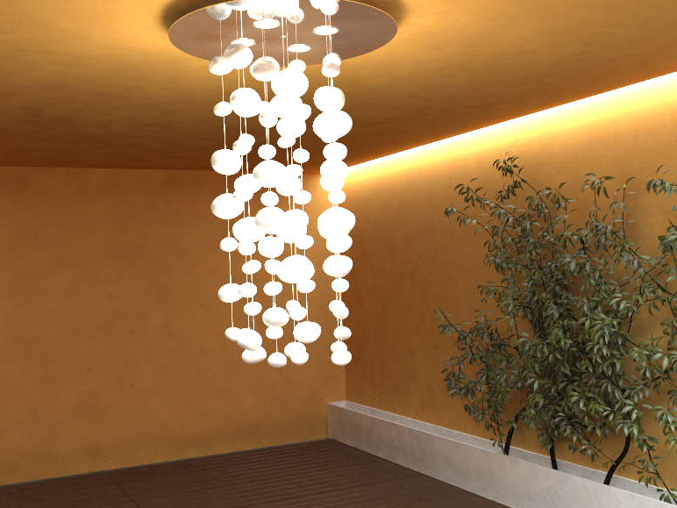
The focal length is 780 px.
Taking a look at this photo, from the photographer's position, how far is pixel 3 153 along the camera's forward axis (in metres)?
6.55

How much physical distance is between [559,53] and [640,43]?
0.40 metres

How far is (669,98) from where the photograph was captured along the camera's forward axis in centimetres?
497

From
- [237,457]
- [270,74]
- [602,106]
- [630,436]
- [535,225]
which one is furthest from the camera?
[237,457]

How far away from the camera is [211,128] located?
5.89 m

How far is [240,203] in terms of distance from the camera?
3.38 m

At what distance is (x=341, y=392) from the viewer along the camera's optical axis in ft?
29.0

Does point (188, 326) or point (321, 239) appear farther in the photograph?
point (321, 239)

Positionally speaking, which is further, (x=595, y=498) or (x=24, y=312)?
(x=24, y=312)

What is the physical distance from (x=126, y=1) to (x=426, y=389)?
5.16 metres

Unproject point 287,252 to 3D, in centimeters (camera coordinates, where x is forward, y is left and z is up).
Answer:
(861, 57, 2)

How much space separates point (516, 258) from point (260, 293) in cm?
325

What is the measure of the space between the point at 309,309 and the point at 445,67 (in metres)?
4.69

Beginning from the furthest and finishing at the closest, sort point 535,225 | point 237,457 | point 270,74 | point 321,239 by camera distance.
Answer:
point 321,239 > point 237,457 > point 535,225 > point 270,74

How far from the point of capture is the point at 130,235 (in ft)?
25.6

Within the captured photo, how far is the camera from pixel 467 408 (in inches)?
245

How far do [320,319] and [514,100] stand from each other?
4075 mm

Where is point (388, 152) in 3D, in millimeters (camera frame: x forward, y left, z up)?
(7477, -479, 968)

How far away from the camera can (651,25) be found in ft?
12.5

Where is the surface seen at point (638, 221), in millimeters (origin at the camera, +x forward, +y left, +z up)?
(5195, -1974, 211)

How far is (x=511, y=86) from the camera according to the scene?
4.96 metres

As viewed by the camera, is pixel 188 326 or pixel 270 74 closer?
pixel 270 74

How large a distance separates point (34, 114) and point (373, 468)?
14.3 feet
